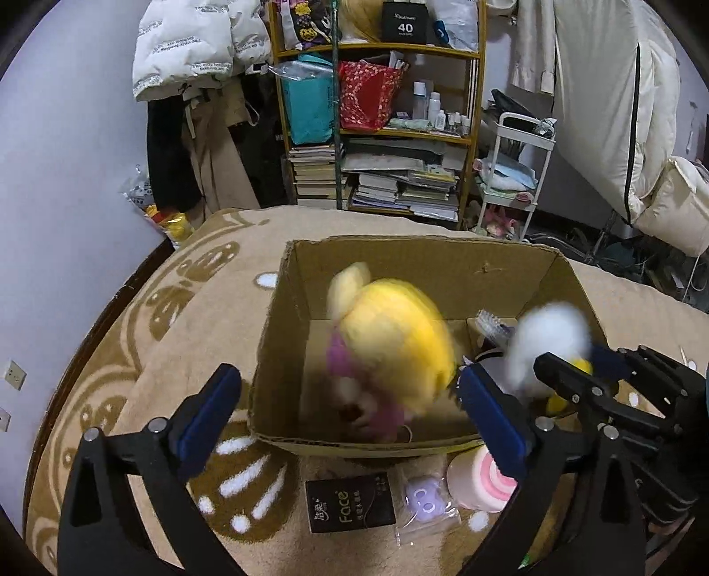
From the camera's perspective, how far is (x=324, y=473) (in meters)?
0.188

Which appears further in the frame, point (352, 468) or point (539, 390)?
point (352, 468)

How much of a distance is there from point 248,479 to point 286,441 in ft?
0.414

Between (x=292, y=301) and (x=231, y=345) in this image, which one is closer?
(x=292, y=301)

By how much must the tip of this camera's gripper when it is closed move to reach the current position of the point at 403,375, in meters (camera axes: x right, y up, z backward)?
(0.028, -0.011, -0.009)

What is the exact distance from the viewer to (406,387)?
142mm

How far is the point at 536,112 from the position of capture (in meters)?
0.767

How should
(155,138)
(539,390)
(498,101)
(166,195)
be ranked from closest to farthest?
(539,390), (498,101), (155,138), (166,195)

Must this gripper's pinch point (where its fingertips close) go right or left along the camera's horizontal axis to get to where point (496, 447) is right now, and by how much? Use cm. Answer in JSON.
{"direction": "right", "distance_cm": 4.9}

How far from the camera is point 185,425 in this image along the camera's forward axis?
65 mm

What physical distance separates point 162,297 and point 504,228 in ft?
3.690

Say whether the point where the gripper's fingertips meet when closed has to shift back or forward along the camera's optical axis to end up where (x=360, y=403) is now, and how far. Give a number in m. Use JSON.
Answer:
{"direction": "forward", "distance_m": 0.032}

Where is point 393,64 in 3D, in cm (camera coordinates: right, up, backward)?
(13.5, 71.2, -64.3)

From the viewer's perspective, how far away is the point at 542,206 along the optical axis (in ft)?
3.560

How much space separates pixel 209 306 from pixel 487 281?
31.1cm

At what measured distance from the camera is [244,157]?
0.925 metres

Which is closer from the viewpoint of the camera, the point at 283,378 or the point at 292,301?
the point at 283,378

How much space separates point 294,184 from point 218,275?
760 mm

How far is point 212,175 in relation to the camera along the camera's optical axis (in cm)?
88.2

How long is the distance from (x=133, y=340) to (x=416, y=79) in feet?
3.633

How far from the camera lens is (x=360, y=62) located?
0.650m

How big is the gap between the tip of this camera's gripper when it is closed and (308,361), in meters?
0.132

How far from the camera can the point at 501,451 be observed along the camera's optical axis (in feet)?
0.218

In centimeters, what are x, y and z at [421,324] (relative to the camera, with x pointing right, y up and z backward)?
(3.6, -1.8, -13.6)

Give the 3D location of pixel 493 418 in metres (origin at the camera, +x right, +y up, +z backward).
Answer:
(0.048, -0.044, -0.076)

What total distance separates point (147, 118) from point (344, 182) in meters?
0.884

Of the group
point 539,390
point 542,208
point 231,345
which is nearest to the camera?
point 539,390
